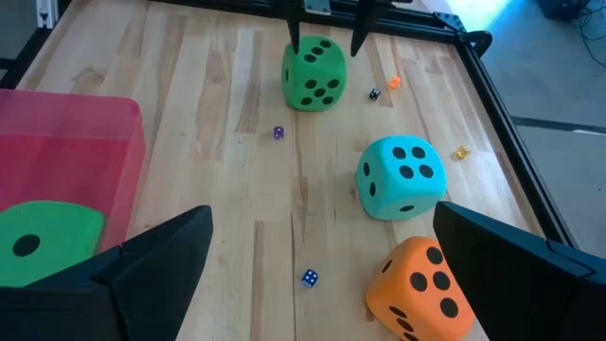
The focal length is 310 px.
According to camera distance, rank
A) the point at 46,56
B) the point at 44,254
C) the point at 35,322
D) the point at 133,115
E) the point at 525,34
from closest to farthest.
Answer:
the point at 35,322, the point at 44,254, the point at 133,115, the point at 46,56, the point at 525,34

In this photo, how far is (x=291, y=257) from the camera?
34.9 centimetres

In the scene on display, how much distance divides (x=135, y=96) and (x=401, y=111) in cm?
40.2

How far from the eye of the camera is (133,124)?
324mm

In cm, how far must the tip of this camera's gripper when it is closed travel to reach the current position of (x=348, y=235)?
27.8

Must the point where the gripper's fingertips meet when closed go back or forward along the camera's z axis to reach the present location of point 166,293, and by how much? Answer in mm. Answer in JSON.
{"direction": "back", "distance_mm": 32}

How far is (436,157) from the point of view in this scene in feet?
1.185

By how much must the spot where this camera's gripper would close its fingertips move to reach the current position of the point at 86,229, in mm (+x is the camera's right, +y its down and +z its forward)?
(-189, 32, 145)

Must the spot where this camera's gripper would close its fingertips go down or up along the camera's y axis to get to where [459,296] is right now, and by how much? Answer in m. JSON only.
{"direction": "down", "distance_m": 0.096}

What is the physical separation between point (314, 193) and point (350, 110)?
0.165 metres

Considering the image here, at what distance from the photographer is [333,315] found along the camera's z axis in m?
0.324

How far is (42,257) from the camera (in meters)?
0.232

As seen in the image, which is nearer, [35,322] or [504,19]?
[35,322]

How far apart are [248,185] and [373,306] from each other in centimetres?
19.8

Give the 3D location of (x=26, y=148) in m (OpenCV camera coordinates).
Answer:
(-0.321, -0.024, 0.357)

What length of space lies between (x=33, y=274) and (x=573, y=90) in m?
2.986

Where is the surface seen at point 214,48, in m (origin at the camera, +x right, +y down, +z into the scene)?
(-0.143, -0.198, 0.507)

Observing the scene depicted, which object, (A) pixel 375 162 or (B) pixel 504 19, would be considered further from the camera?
(B) pixel 504 19

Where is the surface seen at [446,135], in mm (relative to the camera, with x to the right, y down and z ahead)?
(234, -54, 498)

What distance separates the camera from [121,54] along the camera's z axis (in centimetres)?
46.4

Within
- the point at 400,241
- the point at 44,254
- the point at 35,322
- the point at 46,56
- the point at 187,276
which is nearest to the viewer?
the point at 35,322

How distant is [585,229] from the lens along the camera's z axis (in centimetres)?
153.1

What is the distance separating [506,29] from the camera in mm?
2506

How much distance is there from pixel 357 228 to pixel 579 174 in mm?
2031

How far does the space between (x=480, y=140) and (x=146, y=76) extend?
53.3 cm

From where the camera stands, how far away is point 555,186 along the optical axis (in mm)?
1657
